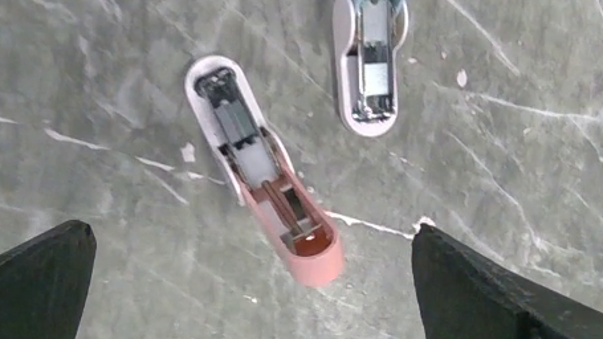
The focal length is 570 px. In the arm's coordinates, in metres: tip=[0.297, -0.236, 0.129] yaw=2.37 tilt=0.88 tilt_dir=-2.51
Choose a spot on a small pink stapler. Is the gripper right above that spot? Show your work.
Small pink stapler: at (248, 150)
Going straight down, the gripper lands at: (209, 197)
Error right in the image ≈ 0.015 m
Error up in the image ≈ 0.023 m
Image right, in the arm's axes = (cos(yaw), sin(yaw)) = (cos(2.37), sin(2.37)) = (-0.717, 0.697)
Image up, in the arm's axes = (-sin(yaw), cos(yaw)) = (-0.697, -0.717)
Move = error right * image right + error up * image up = 0.015 * (-0.717, 0.697) + 0.023 * (-0.697, -0.717) = (-0.027, -0.006) m
Target = tip + move = (0.297, -0.236) + (-0.027, -0.006) = (0.270, -0.242) m
Distance to move = sqrt((-0.027)^2 + (-0.006)^2) = 0.028 m
Lined up (within 0.02 m)? 0.028 >= 0.02, so no
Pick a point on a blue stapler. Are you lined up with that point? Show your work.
Blue stapler: at (370, 7)
Going straight down, the gripper lands at: (209, 197)
Error right in the image ≈ 0.069 m
Error up in the image ≈ 0.087 m
Image right, in the arm's axes = (cos(yaw), sin(yaw)) = (cos(2.37), sin(2.37)) = (-0.717, 0.697)
Image up, in the arm's axes = (-sin(yaw), cos(yaw)) = (-0.697, -0.717)
Move = error right * image right + error up * image up = 0.069 * (-0.717, 0.697) + 0.087 * (-0.697, -0.717) = (-0.110, -0.014) m
Target = tip + move = (0.297, -0.236) + (-0.110, -0.014) = (0.187, -0.250) m
Distance to move = sqrt((-0.110)^2 + (-0.014)^2) = 0.111 m
Lined up (within 0.02 m)? 0.111 >= 0.02, so no
